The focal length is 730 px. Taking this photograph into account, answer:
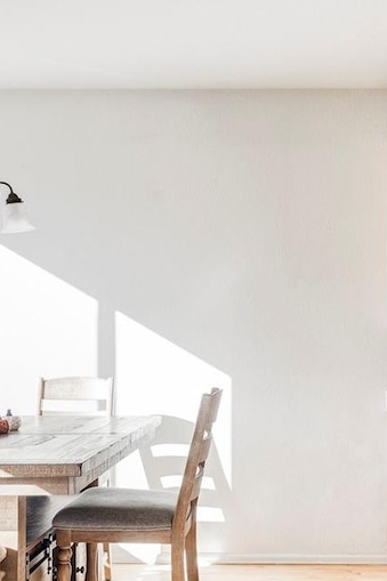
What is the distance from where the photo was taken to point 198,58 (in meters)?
3.76

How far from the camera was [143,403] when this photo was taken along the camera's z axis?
409cm

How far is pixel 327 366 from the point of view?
4.01 meters

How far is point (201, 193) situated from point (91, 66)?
2.79 ft

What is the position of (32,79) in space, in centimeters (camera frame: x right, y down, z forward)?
(-85, -111, 412)

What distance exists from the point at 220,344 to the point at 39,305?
105 cm

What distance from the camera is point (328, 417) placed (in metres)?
3.98

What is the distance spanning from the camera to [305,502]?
155 inches

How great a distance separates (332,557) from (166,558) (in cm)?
94

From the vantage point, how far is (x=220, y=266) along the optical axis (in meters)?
4.11

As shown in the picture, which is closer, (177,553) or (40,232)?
(177,553)

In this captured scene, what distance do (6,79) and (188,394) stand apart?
195 centimetres

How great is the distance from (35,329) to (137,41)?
1630 mm

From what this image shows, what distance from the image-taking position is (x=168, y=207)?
4168 mm

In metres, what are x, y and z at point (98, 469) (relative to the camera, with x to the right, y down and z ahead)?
(-0.30, 0.56, 2.25)

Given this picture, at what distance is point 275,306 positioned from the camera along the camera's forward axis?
4065 mm

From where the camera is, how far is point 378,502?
3900 millimetres

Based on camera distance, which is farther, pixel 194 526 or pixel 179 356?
pixel 179 356

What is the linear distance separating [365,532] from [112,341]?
1781 millimetres

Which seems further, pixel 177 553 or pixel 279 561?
pixel 279 561

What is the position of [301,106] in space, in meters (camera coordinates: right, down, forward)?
(0.61, -1.01, 4.16)
